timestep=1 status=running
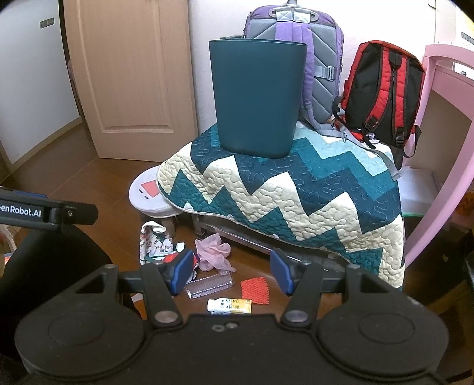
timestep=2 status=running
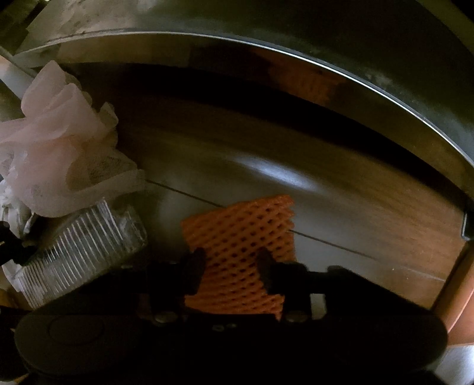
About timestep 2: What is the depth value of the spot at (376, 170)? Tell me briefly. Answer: Looks like 16.1 cm.
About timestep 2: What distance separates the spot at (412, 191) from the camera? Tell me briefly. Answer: 15.8 cm, roughly.
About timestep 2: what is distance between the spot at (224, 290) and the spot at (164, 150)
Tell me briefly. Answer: Roughly 12.4 cm.
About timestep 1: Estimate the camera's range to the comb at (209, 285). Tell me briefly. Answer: 68.1 cm or so.
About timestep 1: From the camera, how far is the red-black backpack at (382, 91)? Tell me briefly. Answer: I'd estimate 52.0 cm.
